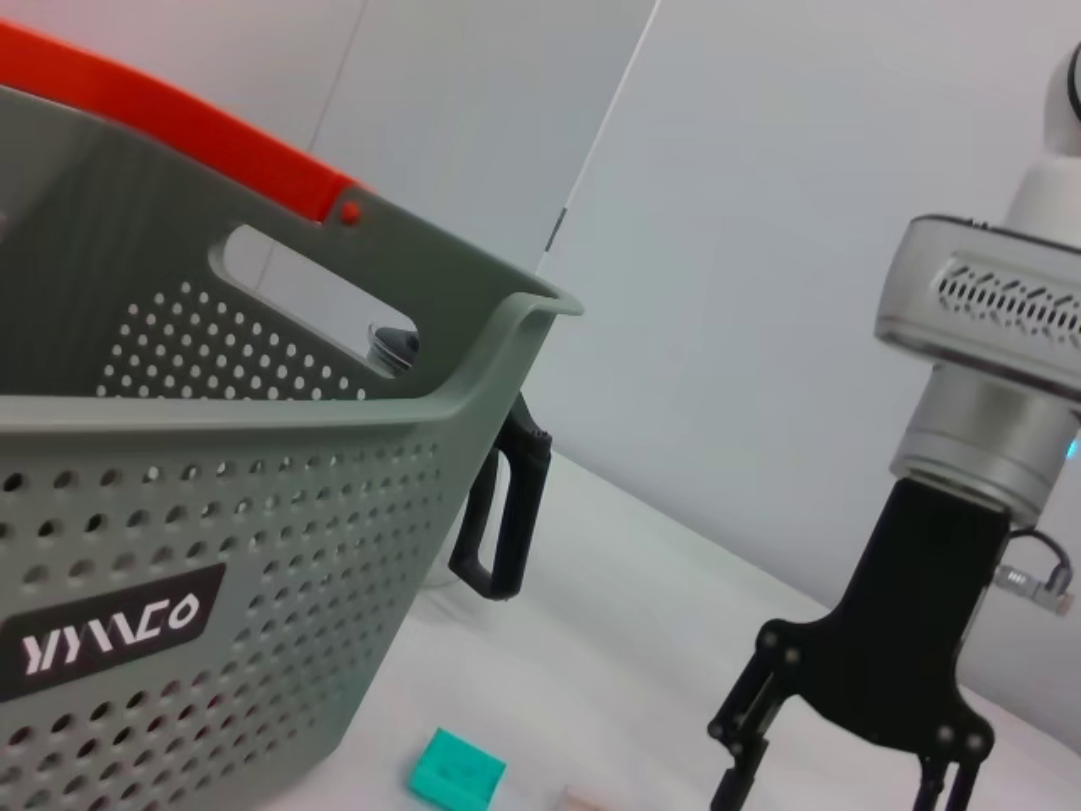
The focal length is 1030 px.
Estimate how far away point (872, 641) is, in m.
0.386
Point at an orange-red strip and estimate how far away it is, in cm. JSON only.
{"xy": [188, 124], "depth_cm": 44.1}
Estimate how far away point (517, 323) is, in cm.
29.9
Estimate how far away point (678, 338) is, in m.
0.916
